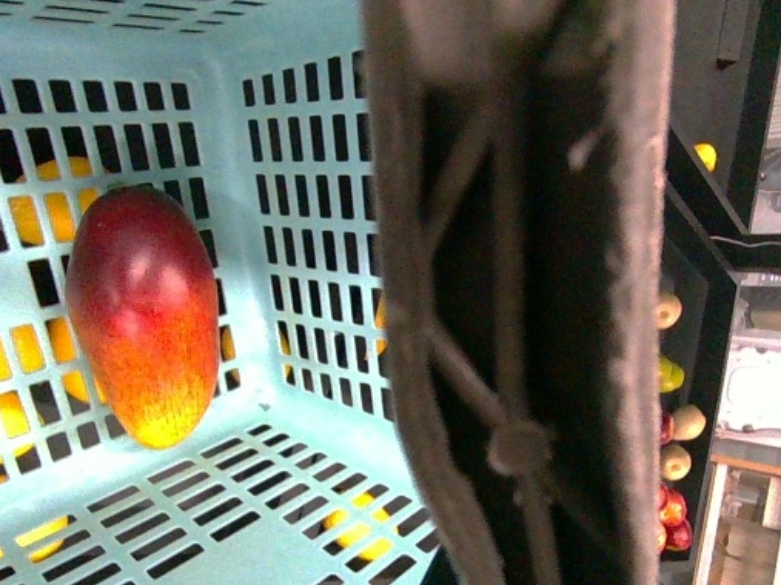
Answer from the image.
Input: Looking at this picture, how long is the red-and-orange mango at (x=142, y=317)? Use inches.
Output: 4.6
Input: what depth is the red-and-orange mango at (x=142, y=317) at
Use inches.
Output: 9.9
